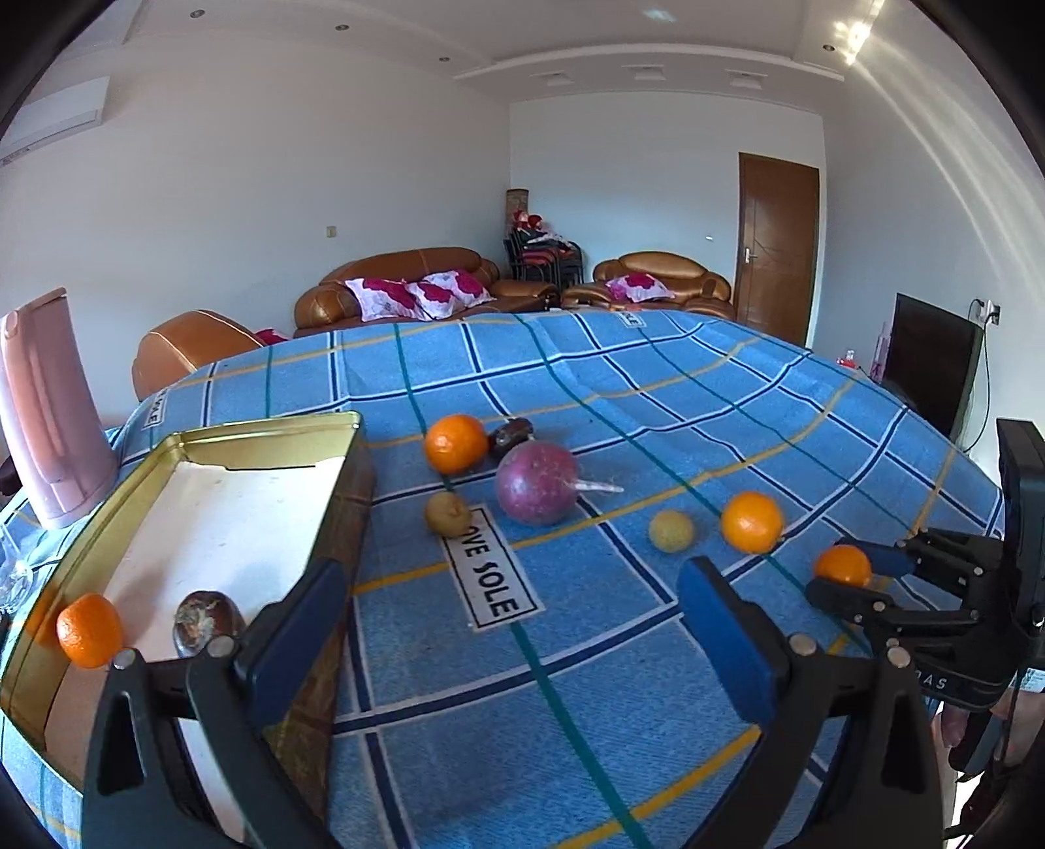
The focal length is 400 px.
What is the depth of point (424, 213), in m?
3.084
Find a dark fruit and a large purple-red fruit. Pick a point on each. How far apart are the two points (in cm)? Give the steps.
Dark fruit: at (520, 426), depth ≈ 30.0 cm
Large purple-red fruit: at (535, 482), depth ≈ 22.2 cm
Difference across the image ≈ 3.6 cm
Depth difference = 30.0 − 22.2 = 7.8 cm
Distance = √(difference across the image² + depth difference²) = √(3.6² + 7.8²) = 8.6 cm
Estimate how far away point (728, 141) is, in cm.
270.8
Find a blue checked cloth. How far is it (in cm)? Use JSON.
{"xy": [578, 723], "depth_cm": 13.2}
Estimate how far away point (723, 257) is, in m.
3.356
